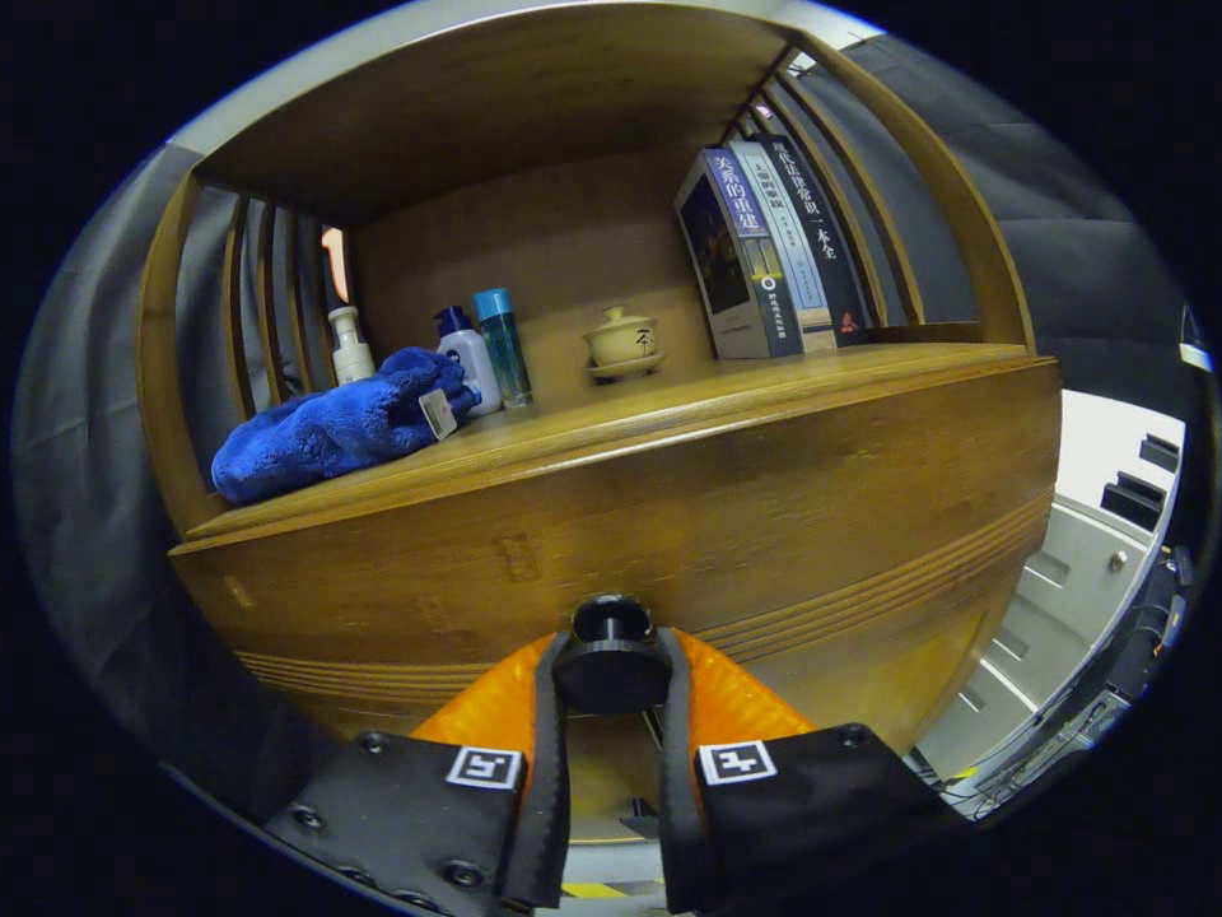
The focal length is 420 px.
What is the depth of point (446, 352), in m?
0.42
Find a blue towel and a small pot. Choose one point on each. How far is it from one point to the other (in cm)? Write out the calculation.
Blue towel: at (345, 428), depth ≈ 19.5 cm
Small pot: at (623, 339), depth ≈ 40.7 cm
Gap across the image ≈ 20.4 cm
Depth gap = 40.7 - 19.5 = 21.2 cm
Total distance = sqrt(gap across the image^2 + depth gap^2) = sqrt(20.4^2 + 21.2^2) = 29.4 cm
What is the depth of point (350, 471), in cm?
21.4
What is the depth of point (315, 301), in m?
0.35
